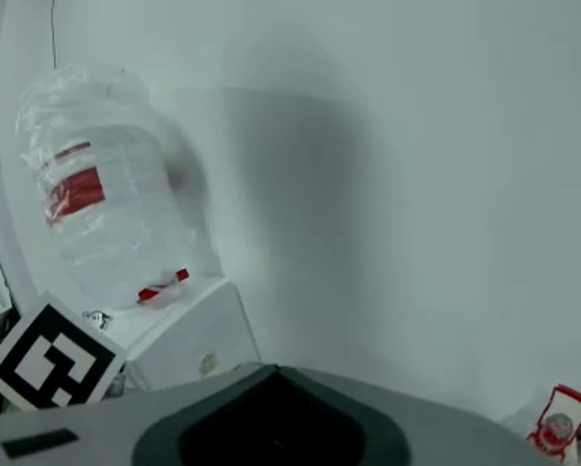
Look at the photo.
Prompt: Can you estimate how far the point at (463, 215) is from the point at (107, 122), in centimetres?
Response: Approximately 55.3 cm

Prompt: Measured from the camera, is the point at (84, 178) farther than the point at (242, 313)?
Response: No

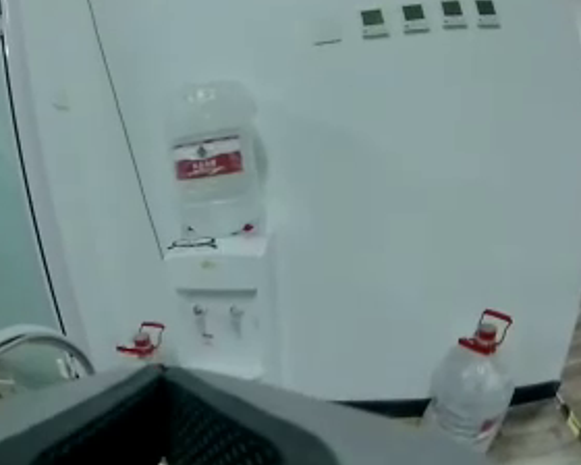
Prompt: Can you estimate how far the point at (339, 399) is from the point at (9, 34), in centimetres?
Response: Approximately 177.5 cm

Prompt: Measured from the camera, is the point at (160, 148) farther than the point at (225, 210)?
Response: Yes

